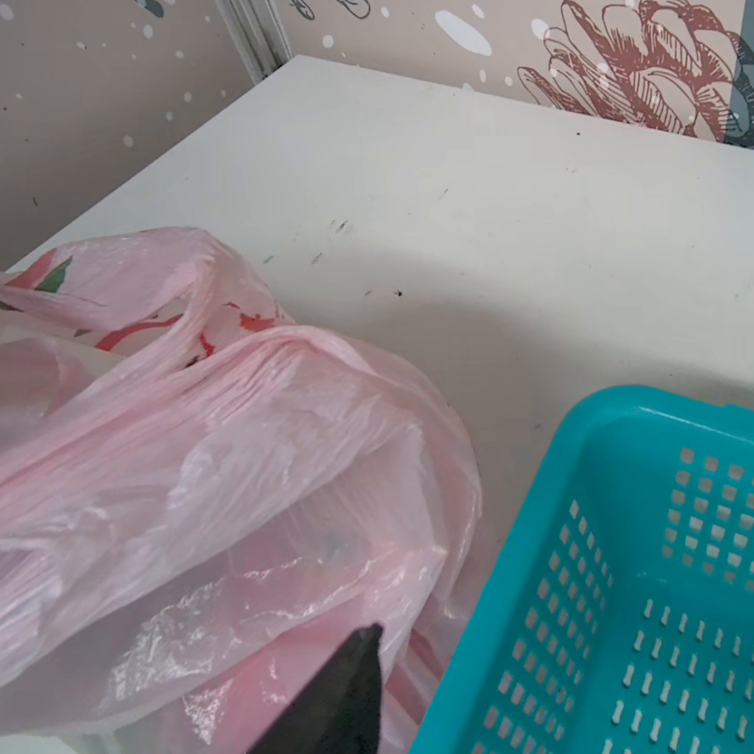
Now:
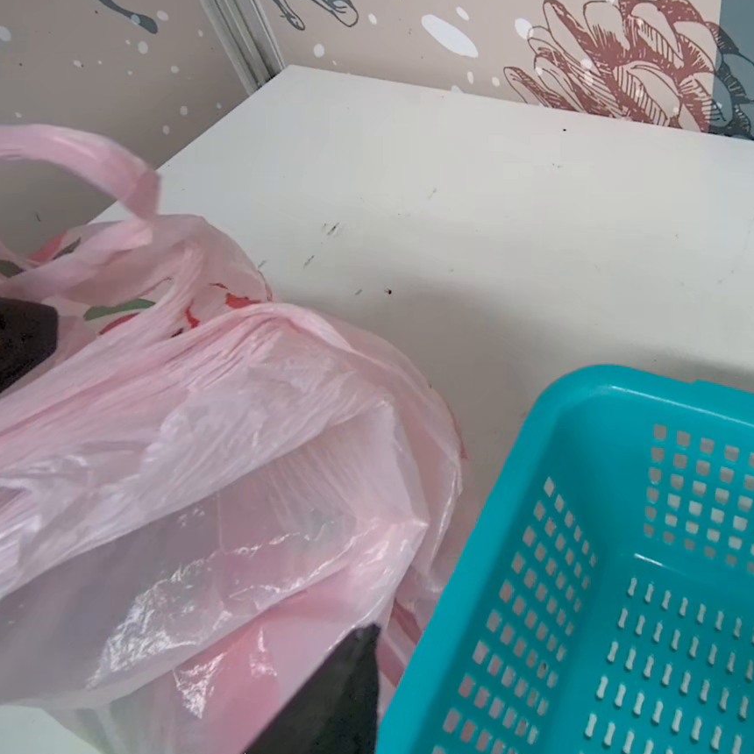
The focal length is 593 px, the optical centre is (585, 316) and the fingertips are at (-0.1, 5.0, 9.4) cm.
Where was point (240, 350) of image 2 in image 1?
[260, 378]
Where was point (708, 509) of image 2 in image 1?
[731, 534]
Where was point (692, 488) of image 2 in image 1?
[715, 512]
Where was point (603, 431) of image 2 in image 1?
[629, 453]
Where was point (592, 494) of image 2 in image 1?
[613, 515]
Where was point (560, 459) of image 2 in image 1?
[584, 481]
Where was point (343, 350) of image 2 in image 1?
[365, 373]
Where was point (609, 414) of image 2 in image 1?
[636, 435]
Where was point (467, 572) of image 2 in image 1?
[494, 601]
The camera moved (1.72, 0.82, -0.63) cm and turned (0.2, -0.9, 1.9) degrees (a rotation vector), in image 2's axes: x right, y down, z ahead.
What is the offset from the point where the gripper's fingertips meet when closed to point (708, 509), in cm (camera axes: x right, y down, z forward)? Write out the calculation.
In image 1: (731, 534)
Lens distortion: small
With the camera's turn undone = (731, 534) rotated by (-0.2, 0.9, -1.9) degrees = (748, 532)
Shift in x = 748 - 708 = 40 px
Pixels from centre = 748 - 585 = 163 px
Depth = (focal length · move right - pixels from centre · move ahead) / shift = (593 · 1.72 - 163 · (-0.63)) / 40 = (1019.96 - (-102.69)) / 40 = 1122.65 / 40 = 28.1 cm
Right of the camera ≈ 5.8 cm
Down from the camera ≈ 8.6 cm
Offset = (right, down, depth) - fingertips = (5.8, 8.6, 28.1) - (-0.1, 5.0, 9.4) = (5.9, 3.6, 18.7) cm
Between the fingers? no
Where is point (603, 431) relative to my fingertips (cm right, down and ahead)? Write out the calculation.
In image 1: (629, 453)
Lens distortion: small
With the camera's turn undone = (629, 453) rotated by (-0.2, 0.9, -1.9) degrees = (643, 454)
Shift in x = 643 - 603 = 40 px
Pixels from centre = 643 - 585 = 58 px
Depth = (focal length · move right - pixels from centre · move ahead) / shift = (593 · 1.72 - 58 · (-0.63)) / 40 = (1019.96 - (-36.54)) / 40 = 1056.5 / 40 = 26.4 cm
Right of the camera ≈ 0.8 cm
Down from the camera ≈ 4.8 cm
Offset = (right, down, depth) - fingertips = (0.8, 4.8, 26.4) - (-0.1, 5.0, 9.4) = (0.9, -0.2, 17.0) cm
Between the fingers? no
